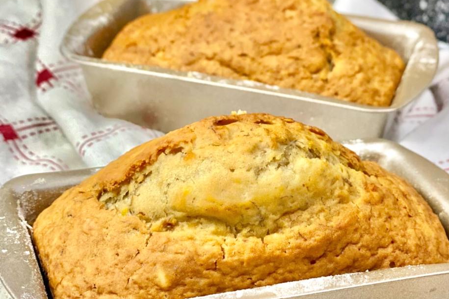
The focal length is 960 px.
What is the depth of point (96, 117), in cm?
43.1
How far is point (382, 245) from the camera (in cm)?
32.0
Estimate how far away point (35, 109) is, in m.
0.433
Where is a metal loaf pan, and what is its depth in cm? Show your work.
Position in the image: (227, 94)
Opposite edges: (61, 51), (423, 89)
Apparent span = √((423 − 61)² + (89 − 51)²) = 364 px
True span ≈ 15.8 cm
Distance from the camera = focal length × true span ÷ apparent span = 960 × 15.8 ÷ 364 = 41.7 cm
